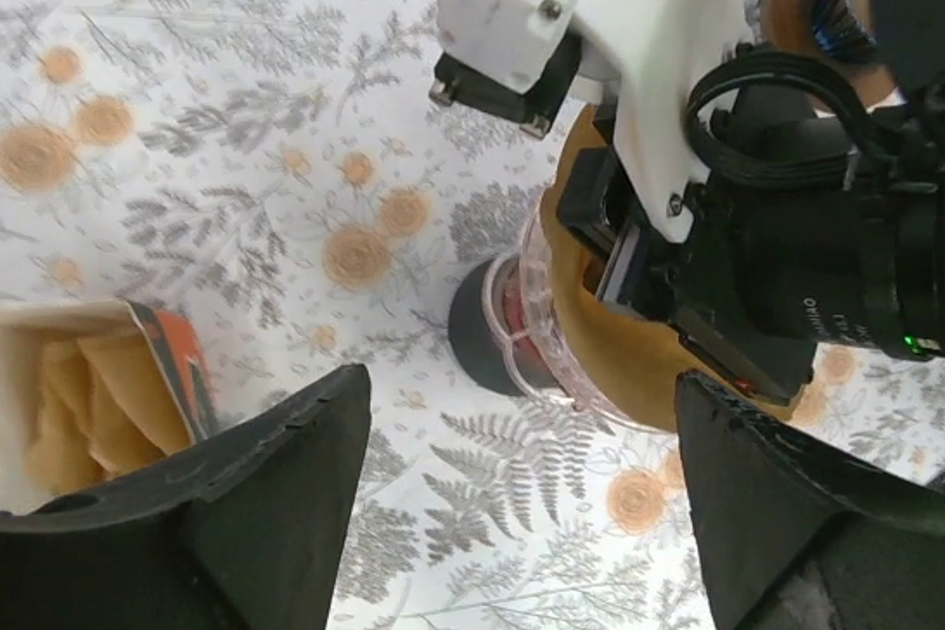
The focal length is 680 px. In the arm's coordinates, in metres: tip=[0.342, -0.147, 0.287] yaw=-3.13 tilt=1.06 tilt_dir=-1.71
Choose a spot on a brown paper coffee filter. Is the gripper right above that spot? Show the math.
Brown paper coffee filter: at (122, 360)
Where the gripper would land: (400, 397)
Offset right in the image ~ -0.122 m
Offset up in the image ~ 0.009 m
Image right, in the arm's axes = (cos(yaw), sin(yaw)) = (cos(-3.13), sin(-3.13)) = (-1.000, -0.012)
Image up, in the arm's axes = (-sin(yaw), cos(yaw)) = (0.012, -1.000)
Move = offset right * image right + offset up * image up = -0.122 * (-1.000, -0.012) + 0.009 * (0.012, -1.000) = (0.122, -0.008) m
New position = tip + move = (0.342, -0.147) + (0.122, -0.008) = (0.464, -0.155) m
Distance to move = sqrt(0.122**2 + (-0.008)**2) = 0.122 m
Lined up (within 0.02 m)? 0.122 >= 0.02, so no
